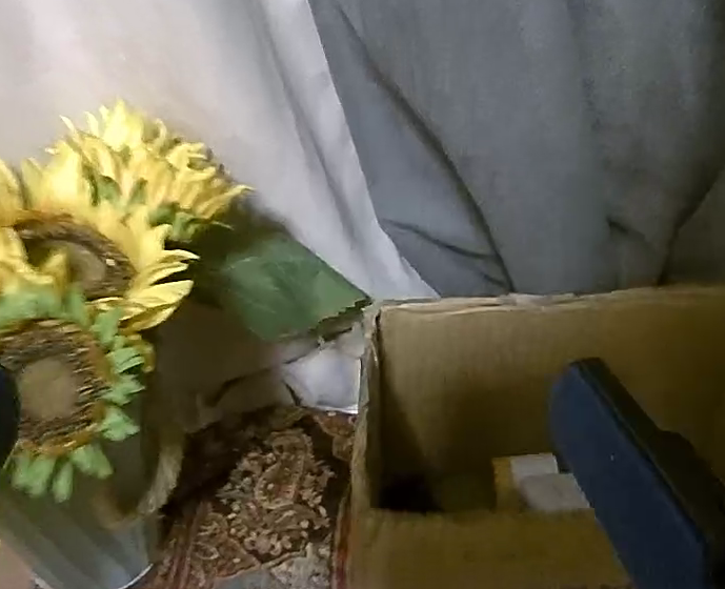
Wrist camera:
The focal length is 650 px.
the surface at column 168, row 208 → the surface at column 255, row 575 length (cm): 23.2
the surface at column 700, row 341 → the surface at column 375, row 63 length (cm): 25.8
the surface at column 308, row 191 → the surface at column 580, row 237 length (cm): 16.2
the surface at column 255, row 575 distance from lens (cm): 36.7
